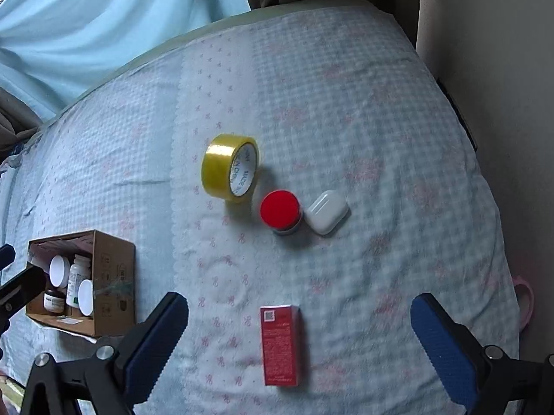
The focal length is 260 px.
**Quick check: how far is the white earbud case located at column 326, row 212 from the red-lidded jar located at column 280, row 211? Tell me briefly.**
They're about 61 millimetres apart.

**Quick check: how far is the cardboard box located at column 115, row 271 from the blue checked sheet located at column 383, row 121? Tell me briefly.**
They're about 494 millimetres apart.

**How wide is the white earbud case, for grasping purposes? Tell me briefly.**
Somewhere near 61 millimetres.

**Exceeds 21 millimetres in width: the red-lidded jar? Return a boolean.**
true

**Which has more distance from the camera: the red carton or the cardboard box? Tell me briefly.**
Probably the cardboard box.

